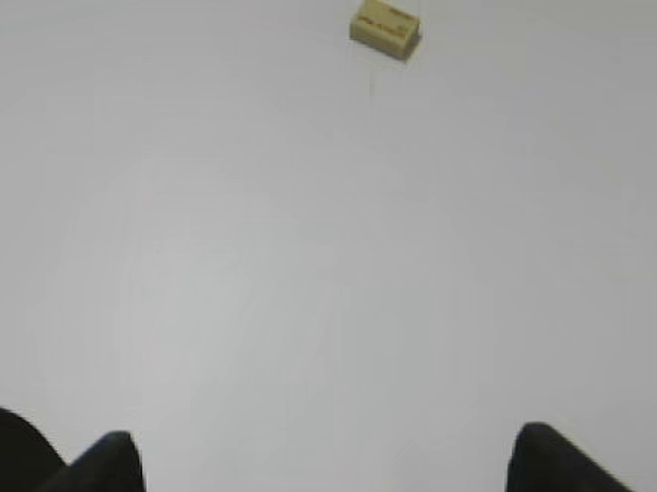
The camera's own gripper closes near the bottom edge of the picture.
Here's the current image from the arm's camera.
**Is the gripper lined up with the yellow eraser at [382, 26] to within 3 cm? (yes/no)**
No.

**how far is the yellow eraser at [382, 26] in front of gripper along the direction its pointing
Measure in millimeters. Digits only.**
309

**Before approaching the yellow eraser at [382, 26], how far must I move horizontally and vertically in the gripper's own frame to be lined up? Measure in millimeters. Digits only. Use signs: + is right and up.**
33, 59

